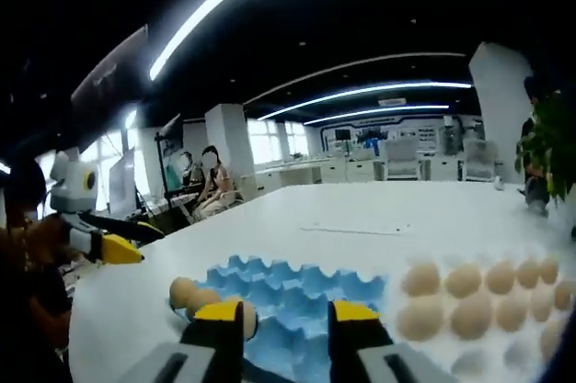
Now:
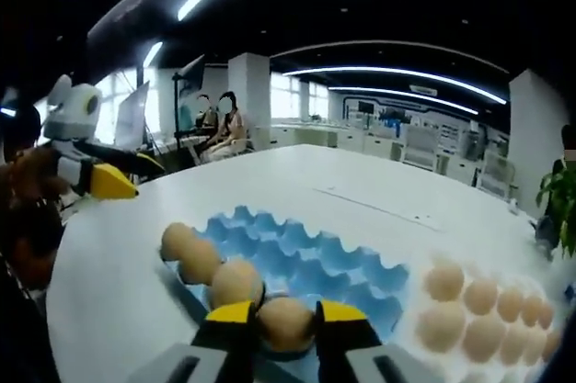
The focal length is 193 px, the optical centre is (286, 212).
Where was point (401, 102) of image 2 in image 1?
[375, 120]
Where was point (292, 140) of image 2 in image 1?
[277, 184]
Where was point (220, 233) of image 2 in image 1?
[218, 282]
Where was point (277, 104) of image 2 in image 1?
[258, 150]
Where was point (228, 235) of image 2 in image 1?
[226, 282]
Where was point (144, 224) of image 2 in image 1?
[150, 282]
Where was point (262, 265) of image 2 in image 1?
[256, 301]
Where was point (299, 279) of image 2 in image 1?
[287, 307]
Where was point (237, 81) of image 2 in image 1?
[216, 133]
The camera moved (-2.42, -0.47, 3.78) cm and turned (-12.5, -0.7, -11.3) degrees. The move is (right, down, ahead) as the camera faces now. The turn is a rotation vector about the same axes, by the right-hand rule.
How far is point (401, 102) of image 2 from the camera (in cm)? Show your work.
Match in image 1: (375, 120)
Lens distortion: too large to triangulate
Depth ≈ 502.6 cm
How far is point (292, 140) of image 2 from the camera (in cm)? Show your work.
Match in image 1: (277, 184)
Lens distortion: small
Corrected for the turn = (277, 184) rotated by (12.5, 0.7, 11.3) degrees = (289, 138)
Shift in x = 289 - 292 = -3 px, too small to triangulate
Depth ≈ 304.2 cm
